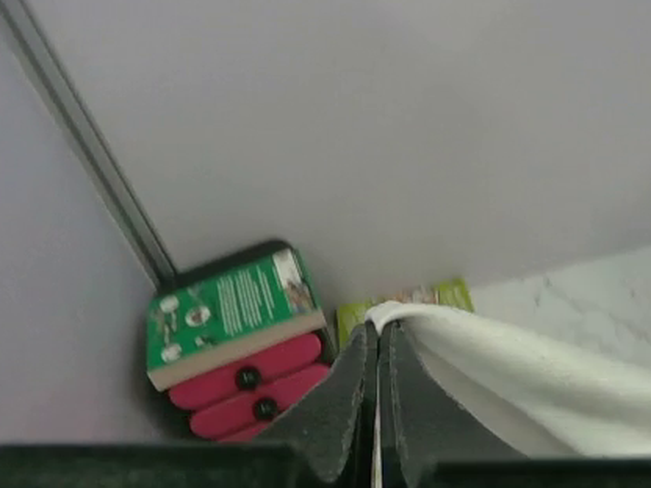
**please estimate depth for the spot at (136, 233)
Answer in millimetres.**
817

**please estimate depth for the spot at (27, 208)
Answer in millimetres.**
617

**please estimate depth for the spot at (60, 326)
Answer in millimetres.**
613

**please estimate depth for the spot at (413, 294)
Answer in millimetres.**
911

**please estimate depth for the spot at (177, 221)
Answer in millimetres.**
833

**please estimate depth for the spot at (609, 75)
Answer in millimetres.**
729

